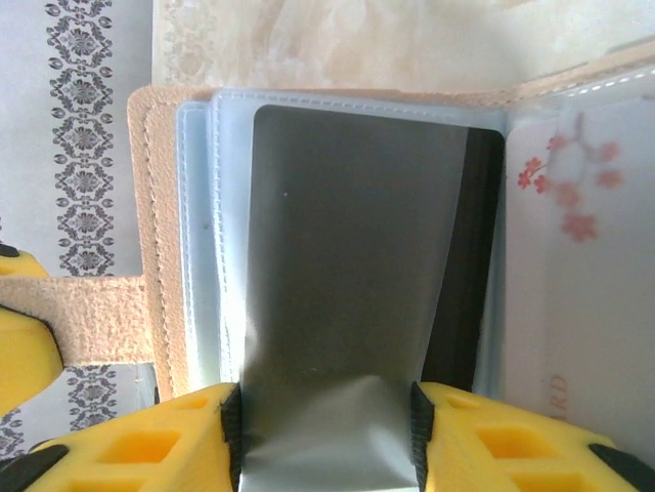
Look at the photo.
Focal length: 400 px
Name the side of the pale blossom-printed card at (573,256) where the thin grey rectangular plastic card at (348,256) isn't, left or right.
right
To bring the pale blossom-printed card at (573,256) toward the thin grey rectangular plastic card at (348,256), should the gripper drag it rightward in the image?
no
